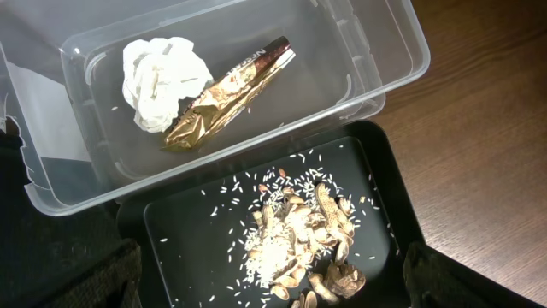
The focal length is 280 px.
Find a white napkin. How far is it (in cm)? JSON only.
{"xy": [167, 75], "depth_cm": 25.9}
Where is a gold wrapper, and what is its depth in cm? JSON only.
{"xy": [225, 98], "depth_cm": 28.3}
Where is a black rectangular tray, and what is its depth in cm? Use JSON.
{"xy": [194, 273], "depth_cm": 28.7}
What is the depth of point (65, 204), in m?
0.197
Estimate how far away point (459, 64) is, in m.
0.337
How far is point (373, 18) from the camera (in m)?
0.282
